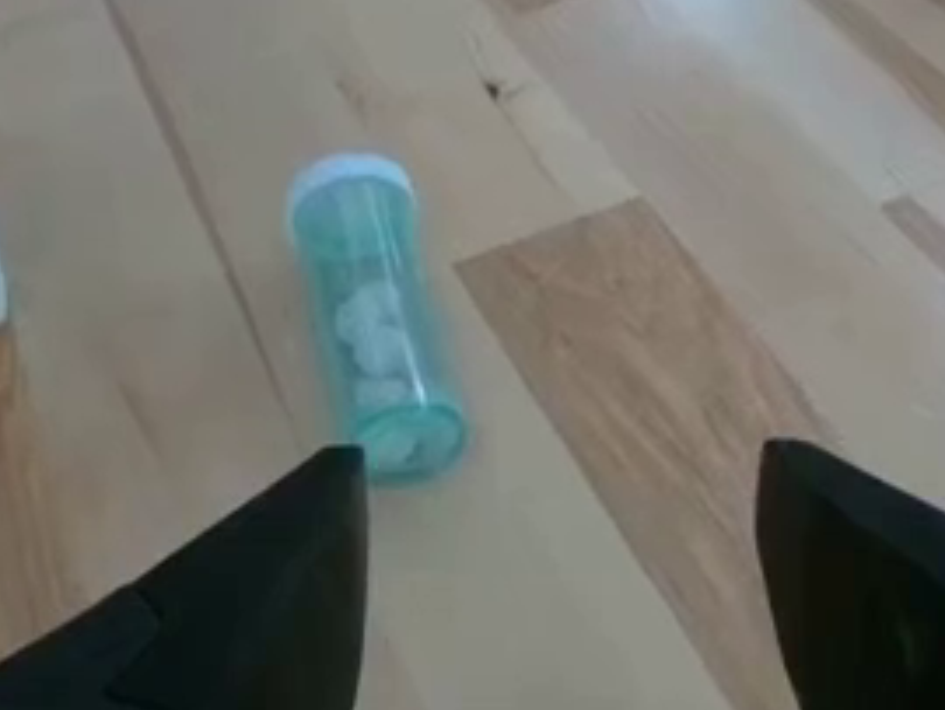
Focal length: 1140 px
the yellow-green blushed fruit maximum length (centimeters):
no yellow-green blushed fruit in view
